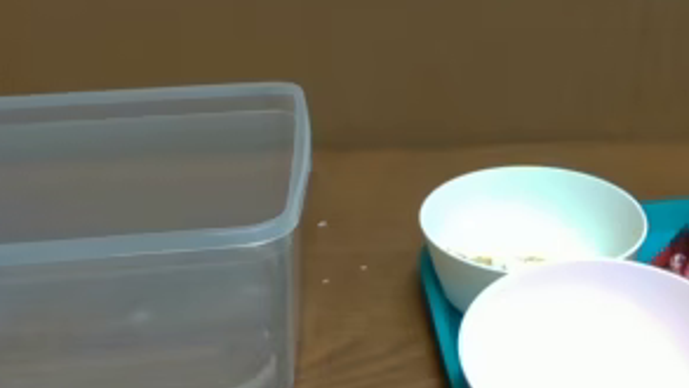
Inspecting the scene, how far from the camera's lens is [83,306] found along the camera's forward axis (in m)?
0.32

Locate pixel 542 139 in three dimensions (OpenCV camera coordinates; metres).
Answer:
(0.161, -0.044, 0.614)

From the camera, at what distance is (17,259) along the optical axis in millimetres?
304

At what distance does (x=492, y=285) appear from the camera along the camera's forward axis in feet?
1.09

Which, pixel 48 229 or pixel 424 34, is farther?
pixel 424 34

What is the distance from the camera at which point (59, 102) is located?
46.3cm

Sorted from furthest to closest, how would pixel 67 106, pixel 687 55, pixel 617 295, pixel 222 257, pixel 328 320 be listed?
1. pixel 687 55
2. pixel 67 106
3. pixel 328 320
4. pixel 617 295
5. pixel 222 257

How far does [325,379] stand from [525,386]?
9.8cm

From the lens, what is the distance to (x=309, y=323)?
41.3cm

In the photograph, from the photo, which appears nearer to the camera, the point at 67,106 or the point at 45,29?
the point at 67,106

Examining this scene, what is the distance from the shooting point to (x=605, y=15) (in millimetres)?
566

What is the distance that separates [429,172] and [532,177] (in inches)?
5.33

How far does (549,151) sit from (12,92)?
419mm

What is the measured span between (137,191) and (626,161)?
1.167 ft

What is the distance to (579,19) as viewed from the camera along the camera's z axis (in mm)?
569

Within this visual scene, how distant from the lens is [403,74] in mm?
593

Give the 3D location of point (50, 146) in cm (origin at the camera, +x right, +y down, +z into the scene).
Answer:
(-17.4, -2.7, 47.5)

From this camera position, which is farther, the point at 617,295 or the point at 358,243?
the point at 358,243

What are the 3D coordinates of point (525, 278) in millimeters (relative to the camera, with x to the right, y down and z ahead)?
(82, 38, 339)

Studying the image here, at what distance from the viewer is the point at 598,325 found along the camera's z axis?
13.54 inches

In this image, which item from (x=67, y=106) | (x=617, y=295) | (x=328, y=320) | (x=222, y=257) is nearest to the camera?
(x=222, y=257)

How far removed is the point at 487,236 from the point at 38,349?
24.8 cm

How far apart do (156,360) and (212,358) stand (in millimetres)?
24
